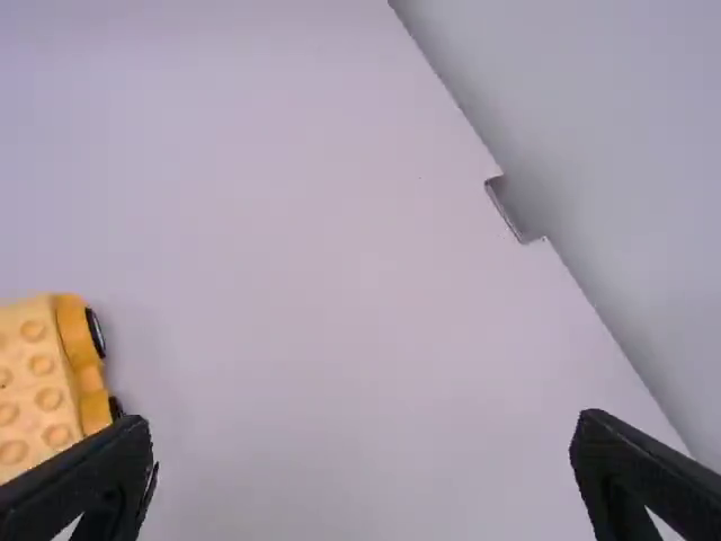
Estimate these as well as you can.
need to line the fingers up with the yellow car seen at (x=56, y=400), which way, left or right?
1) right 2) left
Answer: 2)
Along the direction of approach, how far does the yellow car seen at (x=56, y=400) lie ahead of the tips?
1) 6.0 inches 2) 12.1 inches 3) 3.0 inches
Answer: 3)
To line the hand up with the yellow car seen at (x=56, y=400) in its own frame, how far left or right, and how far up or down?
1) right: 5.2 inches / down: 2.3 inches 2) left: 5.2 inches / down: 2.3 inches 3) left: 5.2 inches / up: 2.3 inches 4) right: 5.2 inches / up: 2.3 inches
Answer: 2)
